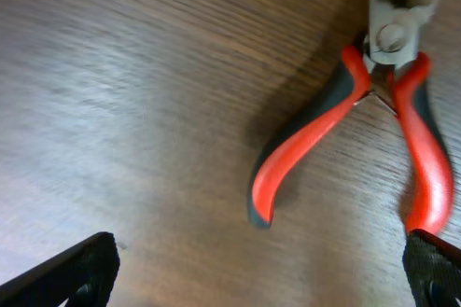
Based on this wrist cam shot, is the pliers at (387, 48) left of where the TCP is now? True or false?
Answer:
False
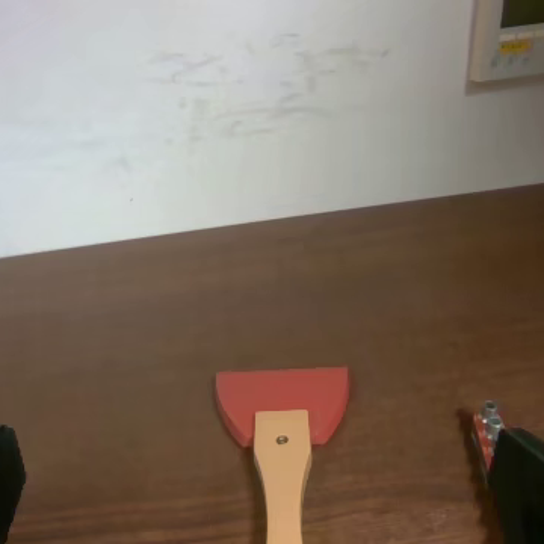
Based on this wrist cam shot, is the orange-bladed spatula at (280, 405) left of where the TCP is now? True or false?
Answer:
False
